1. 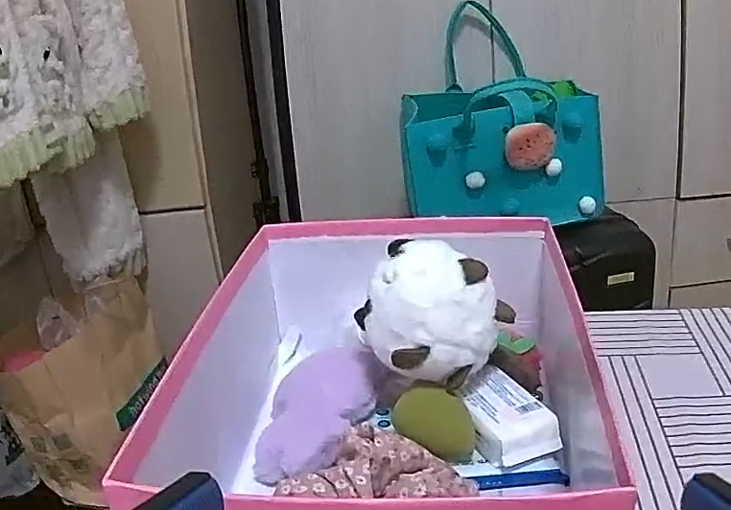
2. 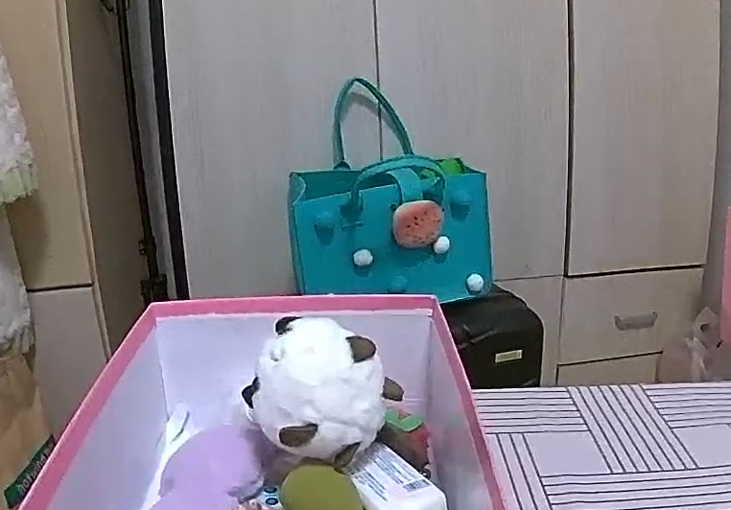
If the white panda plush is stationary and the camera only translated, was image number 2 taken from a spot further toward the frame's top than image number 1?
yes
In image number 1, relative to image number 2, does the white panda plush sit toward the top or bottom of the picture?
top
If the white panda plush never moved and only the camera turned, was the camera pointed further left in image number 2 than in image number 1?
no
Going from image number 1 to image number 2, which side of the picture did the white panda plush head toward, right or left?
left
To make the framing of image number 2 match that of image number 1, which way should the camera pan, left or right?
left
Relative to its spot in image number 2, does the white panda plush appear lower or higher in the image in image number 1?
higher
